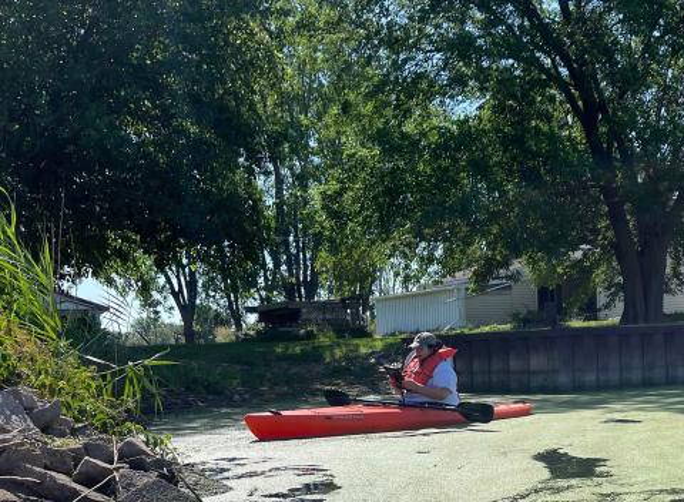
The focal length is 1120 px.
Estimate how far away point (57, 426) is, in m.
7.844
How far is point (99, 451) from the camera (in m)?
7.797
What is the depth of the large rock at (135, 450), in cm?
803.9
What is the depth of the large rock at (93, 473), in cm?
744.1
